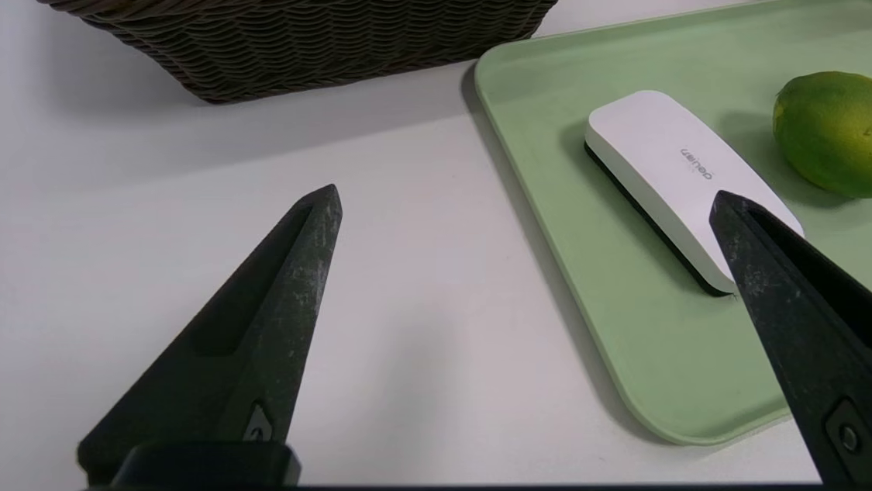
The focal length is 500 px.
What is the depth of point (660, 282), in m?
0.265
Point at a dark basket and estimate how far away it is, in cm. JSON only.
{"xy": [263, 15], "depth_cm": 24.6}
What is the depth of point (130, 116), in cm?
30.3
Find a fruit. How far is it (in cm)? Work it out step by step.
Location: (853, 129)
Edges: (835, 191), (870, 78)
Size in the image = √((870 - 835)² + (191 - 78)²) = 118 px
Actual size ≈ 6.3 cm
Depth = focal length × actual size / size in the image = 500 × 6.3 / 118 = 26.7 cm
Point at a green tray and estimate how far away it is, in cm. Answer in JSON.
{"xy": [722, 55], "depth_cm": 37.2}
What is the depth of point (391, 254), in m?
0.266
